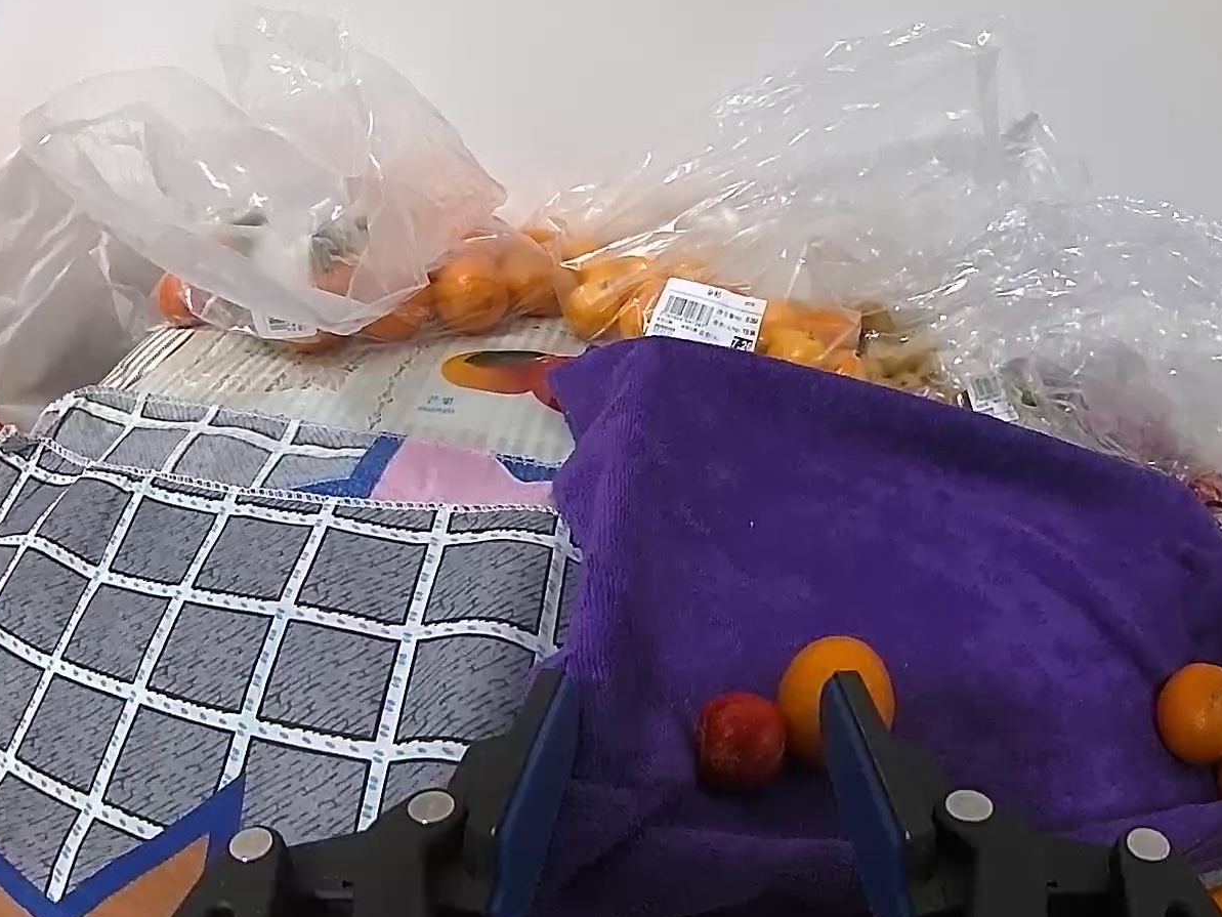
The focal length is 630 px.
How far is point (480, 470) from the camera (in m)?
0.223
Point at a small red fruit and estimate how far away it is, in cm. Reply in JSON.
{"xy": [739, 737], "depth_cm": 14.3}
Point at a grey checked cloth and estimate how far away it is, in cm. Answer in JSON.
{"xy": [196, 615], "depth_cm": 14.7}
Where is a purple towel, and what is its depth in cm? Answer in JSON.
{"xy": [914, 532], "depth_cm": 25.0}
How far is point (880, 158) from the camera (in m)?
0.286
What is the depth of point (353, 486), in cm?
20.1
